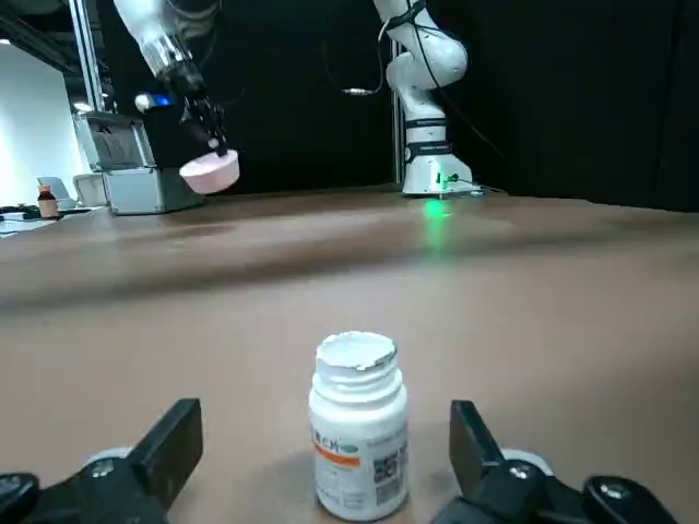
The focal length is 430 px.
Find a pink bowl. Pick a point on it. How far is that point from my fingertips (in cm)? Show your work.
Where the fingertips would meet: pixel (329, 405), depth: about 15.6 cm
Pink bowl: pixel (210, 174), depth: about 68.8 cm
Forward = object depth - fingertip depth = 68.8 - 15.6 = 53.2 cm
Right of the fingertips: about -22.1 cm
Down from the fingertips: about -20.4 cm
Total distance = sqrt(forward^2 + right^2 + down^2) = sqrt(53.2^2 + (-22.1)^2 + (-20.4)^2) = 61.1 cm
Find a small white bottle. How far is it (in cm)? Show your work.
Pixel: (357, 399)
Opposite edges: (311, 426), (406, 426)
Apparent size = 406 - 311 = 95 px
Real size: about 3.1 cm
Depth = focal length * real size / apparent size = 430 * 3.1 / 95 = 14.0 cm
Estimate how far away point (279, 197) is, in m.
1.492
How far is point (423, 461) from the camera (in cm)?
16.6
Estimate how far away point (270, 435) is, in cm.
18.7
